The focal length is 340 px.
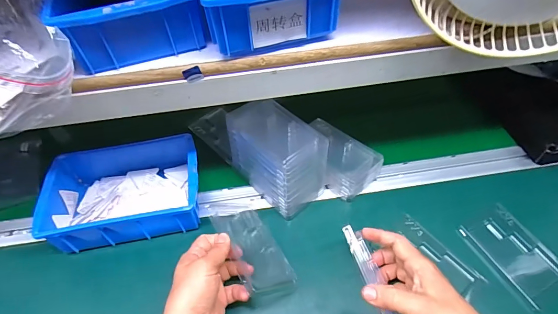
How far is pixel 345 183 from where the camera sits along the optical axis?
1.565ft

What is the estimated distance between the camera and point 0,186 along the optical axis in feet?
1.702

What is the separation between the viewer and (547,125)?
1.729 feet

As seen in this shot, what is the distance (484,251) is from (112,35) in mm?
493

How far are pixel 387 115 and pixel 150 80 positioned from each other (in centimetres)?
79.2

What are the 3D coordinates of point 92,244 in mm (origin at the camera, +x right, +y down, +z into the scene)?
(-247, 115, 455)

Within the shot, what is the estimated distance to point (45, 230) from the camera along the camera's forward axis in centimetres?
43.0

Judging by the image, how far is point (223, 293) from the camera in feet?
1.278

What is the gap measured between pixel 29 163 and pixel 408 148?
90.0 cm

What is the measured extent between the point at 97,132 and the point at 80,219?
458 millimetres

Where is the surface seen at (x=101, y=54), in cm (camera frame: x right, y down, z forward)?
(-16.5, -9.6, 32.0)

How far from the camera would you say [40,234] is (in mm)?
418

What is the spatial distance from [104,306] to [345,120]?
2.658ft

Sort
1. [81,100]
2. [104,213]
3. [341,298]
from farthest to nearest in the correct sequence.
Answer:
[104,213]
[341,298]
[81,100]

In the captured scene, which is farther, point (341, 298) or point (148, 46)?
point (341, 298)

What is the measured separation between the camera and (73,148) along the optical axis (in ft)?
2.757

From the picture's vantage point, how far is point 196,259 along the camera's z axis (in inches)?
14.09

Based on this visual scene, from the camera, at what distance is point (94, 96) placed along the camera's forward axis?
320 mm

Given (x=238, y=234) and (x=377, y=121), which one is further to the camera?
(x=377, y=121)

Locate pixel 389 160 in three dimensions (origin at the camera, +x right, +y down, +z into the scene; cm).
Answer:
(33.3, 1.2, 103.6)

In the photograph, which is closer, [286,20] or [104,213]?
[286,20]

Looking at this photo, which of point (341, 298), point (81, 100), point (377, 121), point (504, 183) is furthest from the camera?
point (377, 121)

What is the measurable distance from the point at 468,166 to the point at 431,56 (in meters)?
0.225
